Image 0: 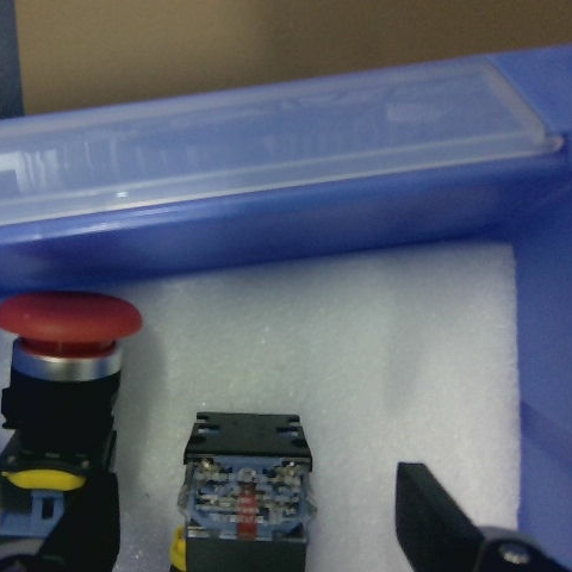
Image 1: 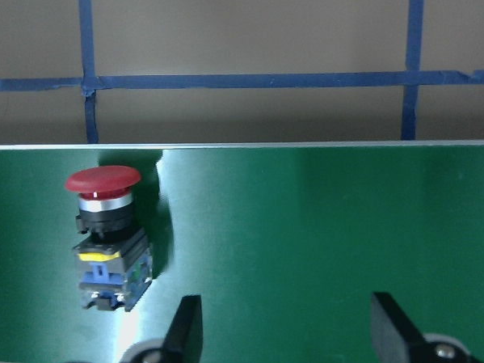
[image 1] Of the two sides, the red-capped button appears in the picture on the left.
